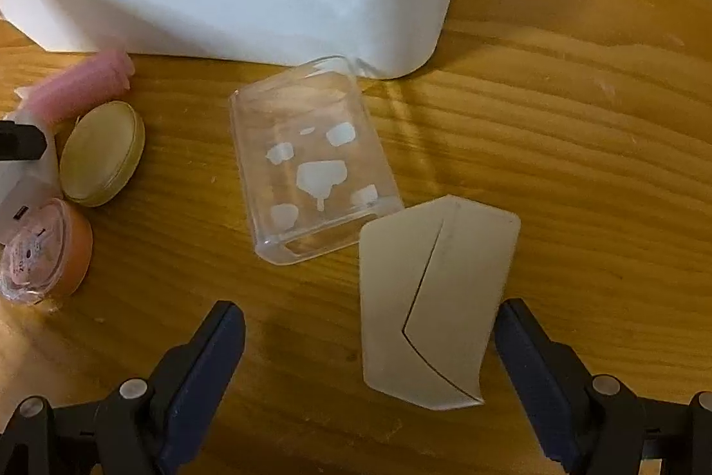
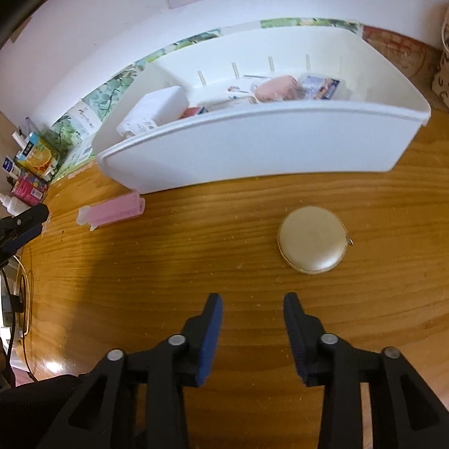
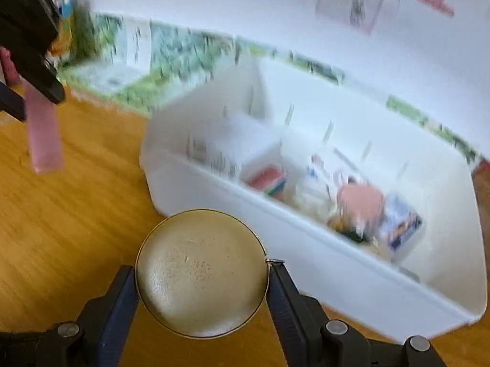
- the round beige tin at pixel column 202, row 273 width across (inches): 2.1
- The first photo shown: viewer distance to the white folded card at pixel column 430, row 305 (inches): 4.0
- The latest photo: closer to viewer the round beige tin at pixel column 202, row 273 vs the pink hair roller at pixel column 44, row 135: round beige tin
